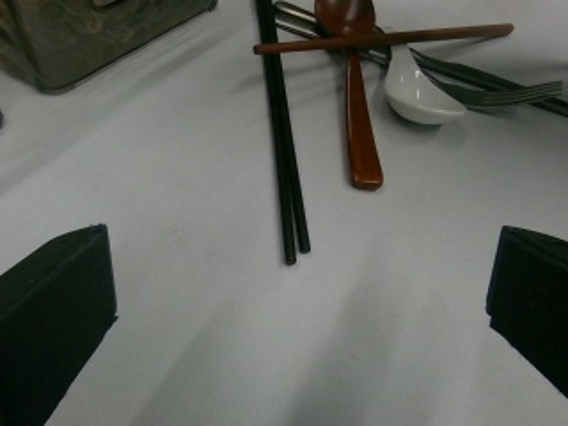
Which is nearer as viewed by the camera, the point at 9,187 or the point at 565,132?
the point at 9,187

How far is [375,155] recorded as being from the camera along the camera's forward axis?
190mm

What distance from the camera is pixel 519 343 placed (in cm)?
7.7

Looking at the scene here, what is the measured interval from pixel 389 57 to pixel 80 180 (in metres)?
0.199

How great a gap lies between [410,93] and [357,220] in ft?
0.312

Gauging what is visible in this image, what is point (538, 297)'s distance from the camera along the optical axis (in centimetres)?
7.2

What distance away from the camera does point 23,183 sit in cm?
15.4

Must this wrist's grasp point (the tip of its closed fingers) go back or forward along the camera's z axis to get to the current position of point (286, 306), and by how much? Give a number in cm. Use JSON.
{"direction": "forward", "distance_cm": 2.7}

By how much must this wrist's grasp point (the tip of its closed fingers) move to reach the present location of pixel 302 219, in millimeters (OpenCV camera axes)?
(3, -5, 49)

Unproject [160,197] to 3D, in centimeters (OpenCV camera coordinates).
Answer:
(-5.2, -0.6, 16.1)

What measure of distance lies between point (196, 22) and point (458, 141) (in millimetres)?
185

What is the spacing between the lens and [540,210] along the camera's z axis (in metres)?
0.196

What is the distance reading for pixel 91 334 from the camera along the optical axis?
75 millimetres

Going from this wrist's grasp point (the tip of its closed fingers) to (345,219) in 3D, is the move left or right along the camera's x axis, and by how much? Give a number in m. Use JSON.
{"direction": "right", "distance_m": 0.022}

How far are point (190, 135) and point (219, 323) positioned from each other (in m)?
0.097

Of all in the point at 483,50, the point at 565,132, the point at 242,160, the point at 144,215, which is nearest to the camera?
the point at 144,215

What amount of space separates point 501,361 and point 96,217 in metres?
0.161

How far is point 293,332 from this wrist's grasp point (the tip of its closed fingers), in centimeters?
4.0

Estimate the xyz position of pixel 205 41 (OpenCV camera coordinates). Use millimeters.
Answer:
(-51, -110, 244)

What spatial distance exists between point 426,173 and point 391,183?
23mm

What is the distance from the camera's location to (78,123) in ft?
0.592

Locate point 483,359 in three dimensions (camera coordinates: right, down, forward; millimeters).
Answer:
(71, 53, 141)

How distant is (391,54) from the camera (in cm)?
24.9

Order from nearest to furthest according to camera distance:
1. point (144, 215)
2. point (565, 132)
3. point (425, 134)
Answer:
point (144, 215) → point (425, 134) → point (565, 132)

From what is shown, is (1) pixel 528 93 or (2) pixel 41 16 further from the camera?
(1) pixel 528 93

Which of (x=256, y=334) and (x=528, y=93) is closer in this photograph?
(x=256, y=334)

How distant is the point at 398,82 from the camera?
0.228 metres
